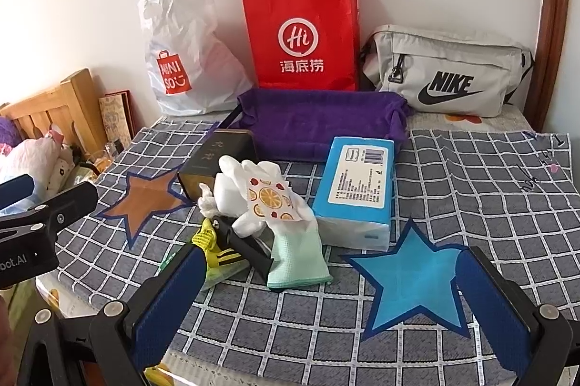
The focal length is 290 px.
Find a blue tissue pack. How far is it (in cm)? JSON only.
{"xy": [353, 198], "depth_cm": 33.6}
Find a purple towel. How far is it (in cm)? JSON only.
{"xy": [295, 125], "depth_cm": 57.7}
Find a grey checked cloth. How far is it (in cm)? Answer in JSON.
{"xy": [501, 194], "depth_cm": 38.7}
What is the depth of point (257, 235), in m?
0.316
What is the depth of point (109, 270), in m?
0.311
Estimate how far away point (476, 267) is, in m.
0.091
